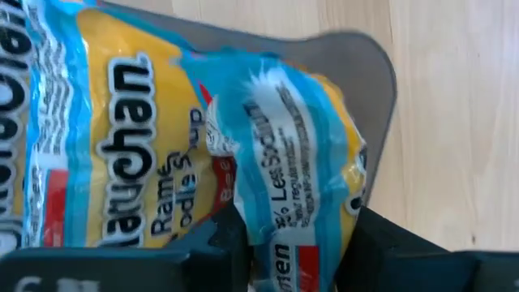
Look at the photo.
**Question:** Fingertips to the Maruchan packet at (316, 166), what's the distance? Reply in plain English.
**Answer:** Straight-line range from the fingertips to the Maruchan packet at (316, 166): 0.048 m.

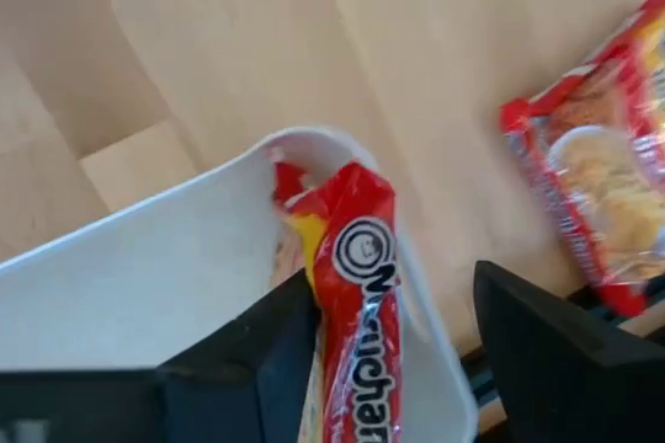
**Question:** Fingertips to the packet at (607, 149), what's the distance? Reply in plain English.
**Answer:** Straight-line range from the fingertips to the packet at (607, 149): 0.145 m.

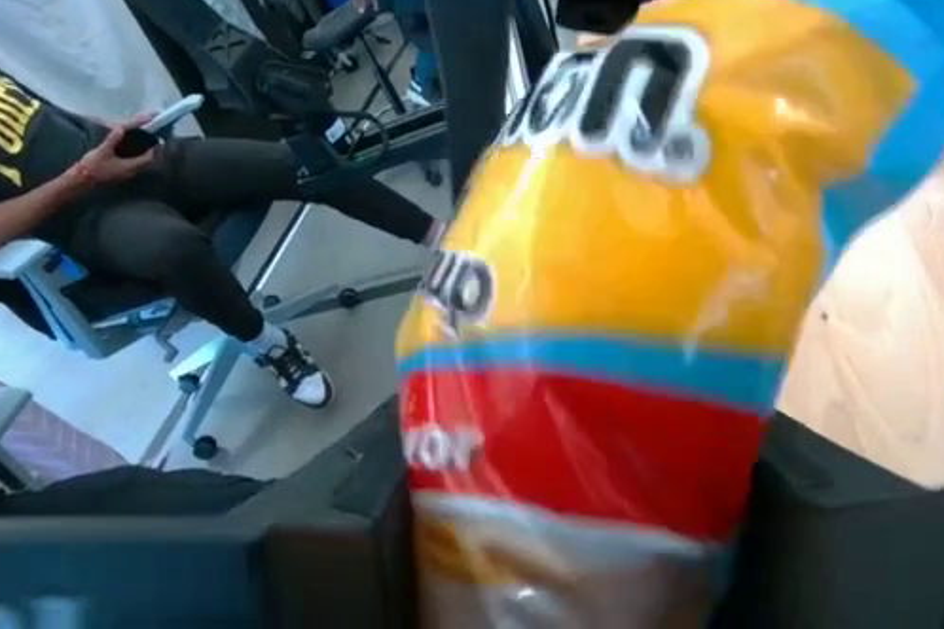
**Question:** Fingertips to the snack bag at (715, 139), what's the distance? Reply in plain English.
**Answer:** Straight-line range from the fingertips to the snack bag at (715, 139): 0.059 m.

